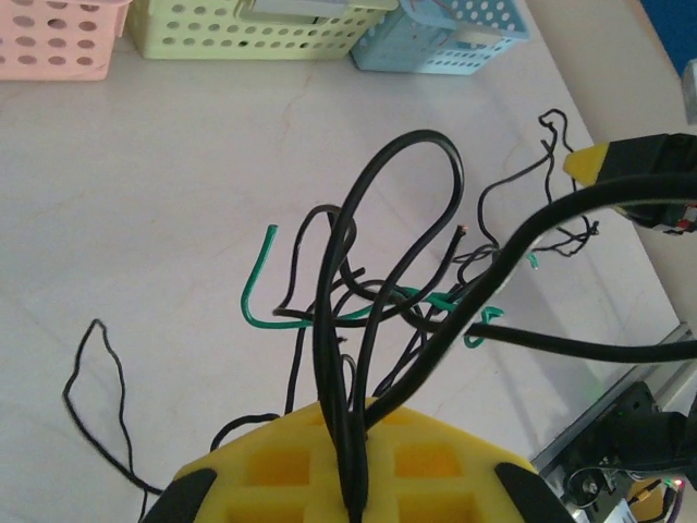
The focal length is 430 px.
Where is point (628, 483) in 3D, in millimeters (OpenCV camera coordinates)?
(291, 231, 440)

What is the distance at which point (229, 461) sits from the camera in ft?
0.217

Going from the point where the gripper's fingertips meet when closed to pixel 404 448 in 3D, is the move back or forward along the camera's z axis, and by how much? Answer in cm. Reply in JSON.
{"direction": "back", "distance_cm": 2.3}

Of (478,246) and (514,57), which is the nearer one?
(478,246)

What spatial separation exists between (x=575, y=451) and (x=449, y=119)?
0.370 meters

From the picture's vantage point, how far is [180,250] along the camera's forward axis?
0.914 ft

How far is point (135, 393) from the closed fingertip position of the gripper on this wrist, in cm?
19.4

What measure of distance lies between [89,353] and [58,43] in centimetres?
17.5

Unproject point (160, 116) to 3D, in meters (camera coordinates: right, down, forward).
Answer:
(-0.133, -0.103, 0.301)

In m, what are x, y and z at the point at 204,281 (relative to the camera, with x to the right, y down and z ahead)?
(-0.095, 0.014, 0.280)

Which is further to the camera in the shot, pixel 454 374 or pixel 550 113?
pixel 550 113

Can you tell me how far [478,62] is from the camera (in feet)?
1.665

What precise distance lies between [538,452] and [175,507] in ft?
1.367

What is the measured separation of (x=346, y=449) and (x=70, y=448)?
8.66 inches

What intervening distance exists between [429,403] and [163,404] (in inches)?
7.93

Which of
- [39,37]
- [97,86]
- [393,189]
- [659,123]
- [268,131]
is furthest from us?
[659,123]

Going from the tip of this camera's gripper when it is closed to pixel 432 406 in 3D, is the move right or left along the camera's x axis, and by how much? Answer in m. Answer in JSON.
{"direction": "right", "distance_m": 0.066}

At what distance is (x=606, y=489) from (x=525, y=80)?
20.90 inches

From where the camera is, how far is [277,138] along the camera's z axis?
1.145ft

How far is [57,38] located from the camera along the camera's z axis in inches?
9.27

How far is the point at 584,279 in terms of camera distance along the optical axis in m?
0.532

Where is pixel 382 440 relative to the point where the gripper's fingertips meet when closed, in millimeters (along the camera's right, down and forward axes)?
(4, -5, -22)

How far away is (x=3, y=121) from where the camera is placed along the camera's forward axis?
24.8 centimetres

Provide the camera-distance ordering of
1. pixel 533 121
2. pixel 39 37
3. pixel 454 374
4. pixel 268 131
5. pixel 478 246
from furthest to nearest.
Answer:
1. pixel 533 121
2. pixel 478 246
3. pixel 454 374
4. pixel 268 131
5. pixel 39 37

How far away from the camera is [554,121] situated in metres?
0.629

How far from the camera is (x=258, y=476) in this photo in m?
0.066

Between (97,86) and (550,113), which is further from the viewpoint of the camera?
(550,113)
